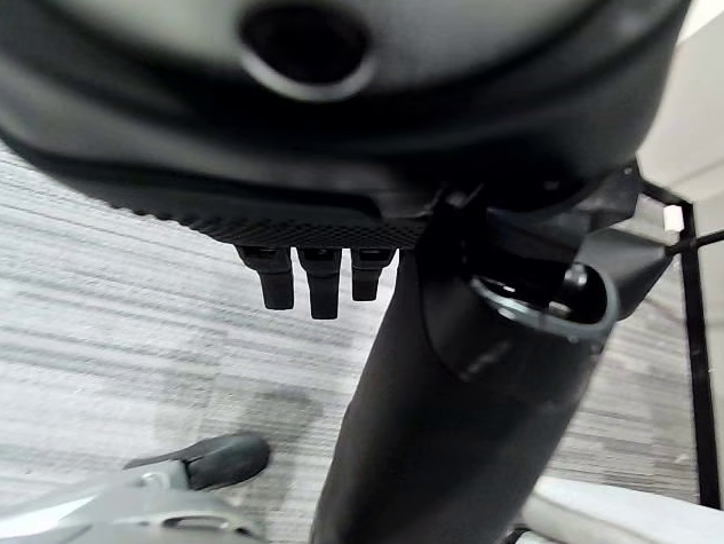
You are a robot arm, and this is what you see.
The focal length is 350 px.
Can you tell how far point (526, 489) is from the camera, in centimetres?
The depth is 8.3cm.
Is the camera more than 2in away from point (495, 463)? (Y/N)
Y
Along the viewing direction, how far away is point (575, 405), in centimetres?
I'd estimate 7.6cm.
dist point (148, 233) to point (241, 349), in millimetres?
I'd say 228mm.
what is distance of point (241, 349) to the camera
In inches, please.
Approximately 21.8in.
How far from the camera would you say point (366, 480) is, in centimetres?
It's about 9.5cm away.
